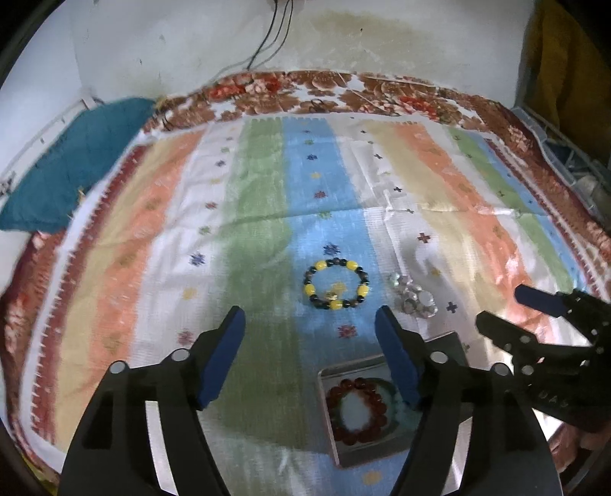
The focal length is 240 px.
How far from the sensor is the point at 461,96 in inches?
27.85

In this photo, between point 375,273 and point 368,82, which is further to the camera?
point 368,82

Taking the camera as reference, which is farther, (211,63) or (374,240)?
(211,63)

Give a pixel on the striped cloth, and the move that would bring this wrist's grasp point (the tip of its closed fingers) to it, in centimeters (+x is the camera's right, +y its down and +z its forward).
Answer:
[259, 213], offset (-7.9, -9.6, 23.3)

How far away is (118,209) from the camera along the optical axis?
1.236 feet

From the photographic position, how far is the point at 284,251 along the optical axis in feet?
1.055

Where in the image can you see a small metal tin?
[343,449]

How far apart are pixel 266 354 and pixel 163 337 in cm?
13.3

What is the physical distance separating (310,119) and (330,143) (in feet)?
0.510

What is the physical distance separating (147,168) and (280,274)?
0.466 metres

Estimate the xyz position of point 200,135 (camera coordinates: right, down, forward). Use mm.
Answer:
(-296, -316, 534)

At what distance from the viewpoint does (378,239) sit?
0.330m

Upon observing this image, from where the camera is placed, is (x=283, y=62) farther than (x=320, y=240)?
Yes

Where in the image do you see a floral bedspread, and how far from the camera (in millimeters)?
(343, 87), 683 millimeters

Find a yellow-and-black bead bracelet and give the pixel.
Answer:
(336, 284)

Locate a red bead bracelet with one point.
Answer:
(359, 410)

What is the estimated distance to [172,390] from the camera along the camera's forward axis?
5.6 cm

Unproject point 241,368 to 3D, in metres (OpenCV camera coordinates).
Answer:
(-0.072, 0.124, 0.220)

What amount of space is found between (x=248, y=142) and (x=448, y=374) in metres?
0.556

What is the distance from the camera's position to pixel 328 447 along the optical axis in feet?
0.568

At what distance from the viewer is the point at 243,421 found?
184mm

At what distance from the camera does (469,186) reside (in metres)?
0.432

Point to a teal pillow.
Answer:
[71, 160]
